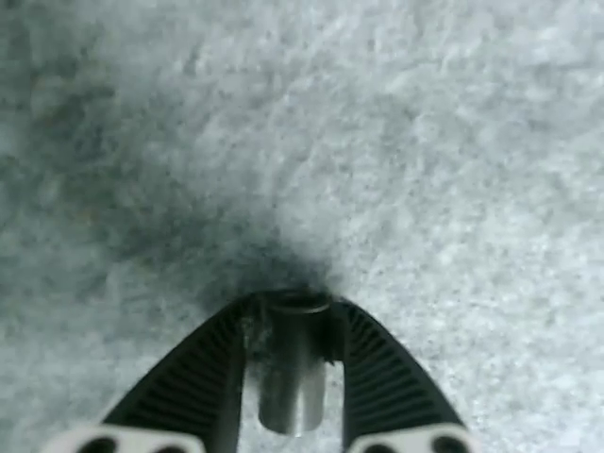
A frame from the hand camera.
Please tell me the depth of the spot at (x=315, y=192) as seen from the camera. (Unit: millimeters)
109 millimeters

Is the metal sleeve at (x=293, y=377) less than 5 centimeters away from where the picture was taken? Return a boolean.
false

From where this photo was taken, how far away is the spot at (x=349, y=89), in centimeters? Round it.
10 centimeters

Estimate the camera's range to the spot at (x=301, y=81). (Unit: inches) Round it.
4 inches

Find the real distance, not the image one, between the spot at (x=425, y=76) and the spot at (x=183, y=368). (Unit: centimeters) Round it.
9 centimeters

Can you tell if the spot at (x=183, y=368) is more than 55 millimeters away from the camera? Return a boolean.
true

